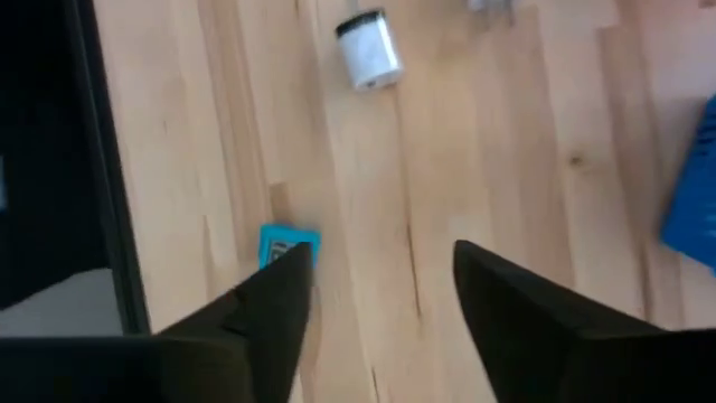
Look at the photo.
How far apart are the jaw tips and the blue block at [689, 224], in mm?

186 millimeters.

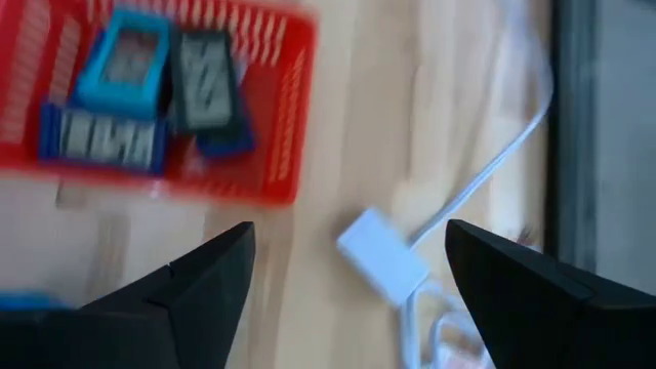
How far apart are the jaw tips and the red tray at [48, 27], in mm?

206 millimeters.

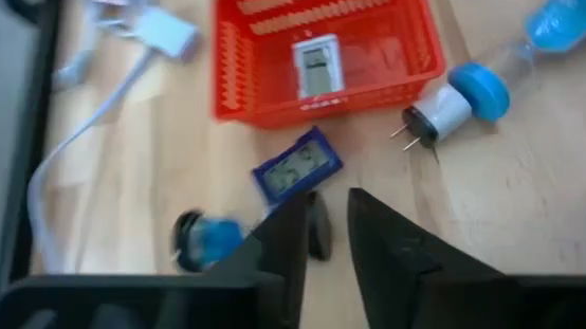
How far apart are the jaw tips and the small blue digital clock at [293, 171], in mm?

143 millimeters.

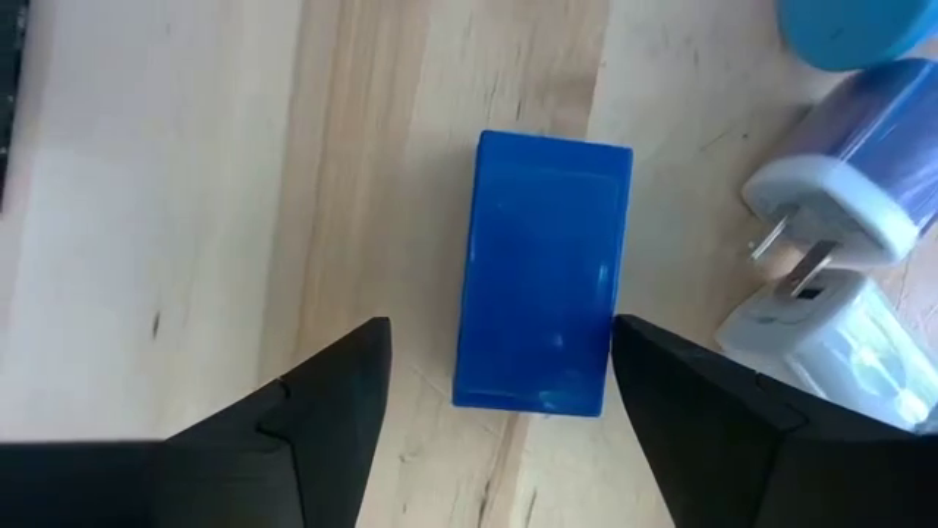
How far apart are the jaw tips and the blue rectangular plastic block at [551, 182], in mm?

37 millimeters.

